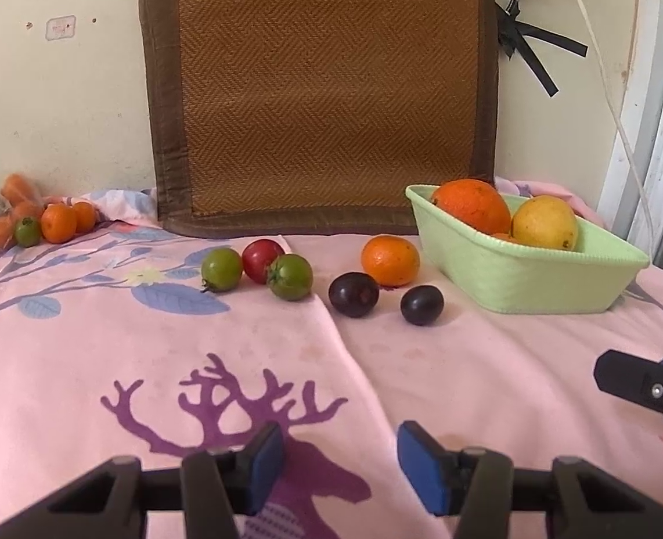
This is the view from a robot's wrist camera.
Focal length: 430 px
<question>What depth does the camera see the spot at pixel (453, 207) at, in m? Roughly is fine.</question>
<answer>0.34 m.</answer>
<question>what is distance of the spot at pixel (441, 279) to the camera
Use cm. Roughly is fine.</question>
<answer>31 cm.</answer>
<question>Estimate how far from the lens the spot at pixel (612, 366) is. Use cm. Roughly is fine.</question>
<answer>15 cm.</answer>
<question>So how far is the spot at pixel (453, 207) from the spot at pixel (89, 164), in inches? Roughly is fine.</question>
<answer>15 in.</answer>
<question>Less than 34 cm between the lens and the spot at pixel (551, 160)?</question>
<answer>No.</answer>
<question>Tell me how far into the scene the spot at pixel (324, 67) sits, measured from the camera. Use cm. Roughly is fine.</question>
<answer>41 cm.</answer>
